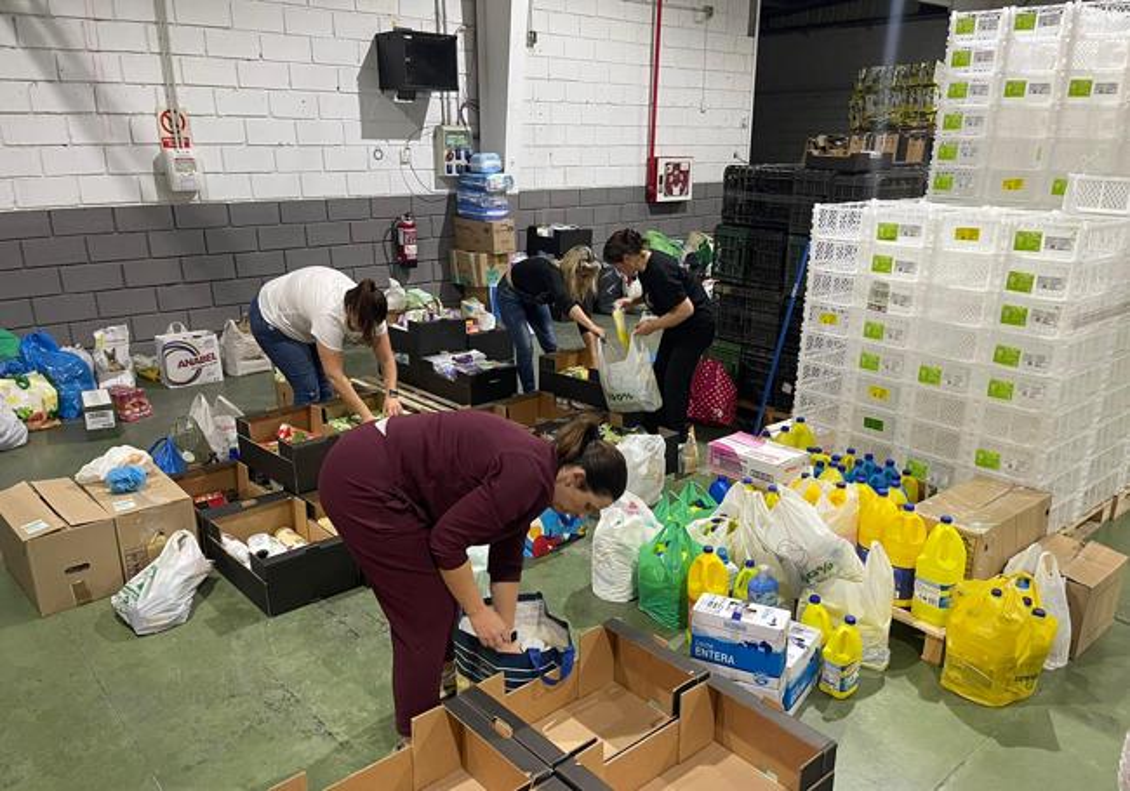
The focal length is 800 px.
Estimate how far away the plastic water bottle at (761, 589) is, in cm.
273.0
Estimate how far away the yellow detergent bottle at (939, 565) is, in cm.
281.6
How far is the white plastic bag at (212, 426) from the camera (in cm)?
416.8
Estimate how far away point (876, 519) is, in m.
3.070
